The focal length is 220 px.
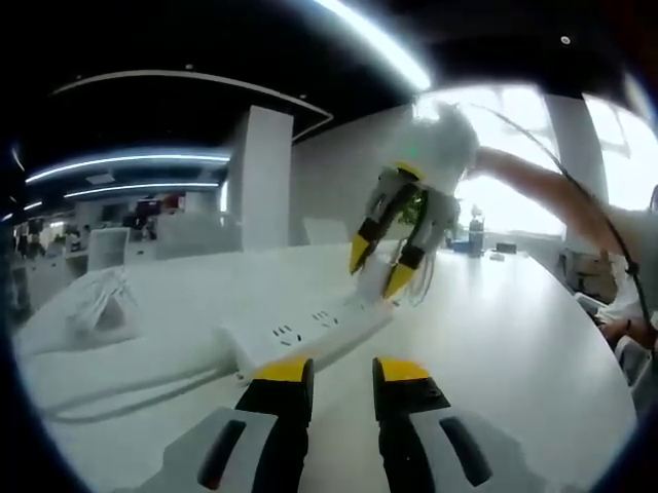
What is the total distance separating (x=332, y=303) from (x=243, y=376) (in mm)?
124

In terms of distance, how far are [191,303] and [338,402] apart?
9.80 inches

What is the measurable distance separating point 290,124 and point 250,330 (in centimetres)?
318.6

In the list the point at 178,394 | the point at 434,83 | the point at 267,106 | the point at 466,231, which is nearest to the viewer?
the point at 178,394

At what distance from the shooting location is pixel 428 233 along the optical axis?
0.690 ft

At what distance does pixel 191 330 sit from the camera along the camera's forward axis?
0.615 ft

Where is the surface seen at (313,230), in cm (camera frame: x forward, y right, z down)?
(146.0, -17.0, -17.6)

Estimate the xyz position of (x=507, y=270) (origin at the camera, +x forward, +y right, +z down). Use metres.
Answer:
(0.544, 0.544, 0.045)

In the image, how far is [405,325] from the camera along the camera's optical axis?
0.238 meters

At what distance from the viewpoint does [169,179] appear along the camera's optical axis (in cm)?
303.2

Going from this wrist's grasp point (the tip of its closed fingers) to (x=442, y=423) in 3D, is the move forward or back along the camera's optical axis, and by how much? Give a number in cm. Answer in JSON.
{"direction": "back", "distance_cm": 7.6}

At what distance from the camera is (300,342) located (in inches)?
6.44

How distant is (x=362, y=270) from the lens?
258mm

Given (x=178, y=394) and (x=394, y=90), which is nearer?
(x=178, y=394)

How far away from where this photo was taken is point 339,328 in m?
0.193

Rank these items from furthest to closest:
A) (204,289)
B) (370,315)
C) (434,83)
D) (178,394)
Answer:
(434,83)
(204,289)
(370,315)
(178,394)

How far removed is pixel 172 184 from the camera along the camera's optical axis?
10.198 feet

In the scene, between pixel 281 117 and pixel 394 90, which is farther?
pixel 281 117

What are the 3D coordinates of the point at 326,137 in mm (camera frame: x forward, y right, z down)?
(2981, -181, -1833)

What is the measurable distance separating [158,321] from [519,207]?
241.3cm

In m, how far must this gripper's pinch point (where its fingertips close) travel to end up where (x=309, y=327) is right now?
0.065

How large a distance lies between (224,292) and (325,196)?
2.944 metres

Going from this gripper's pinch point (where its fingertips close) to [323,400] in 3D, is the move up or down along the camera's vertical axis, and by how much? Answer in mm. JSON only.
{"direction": "down", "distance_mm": 47}

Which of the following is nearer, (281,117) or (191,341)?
(191,341)

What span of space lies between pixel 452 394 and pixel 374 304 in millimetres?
140

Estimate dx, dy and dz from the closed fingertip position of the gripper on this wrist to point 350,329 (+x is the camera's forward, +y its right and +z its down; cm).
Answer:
(7.7, 1.4, 1.9)

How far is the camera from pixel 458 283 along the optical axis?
408 millimetres
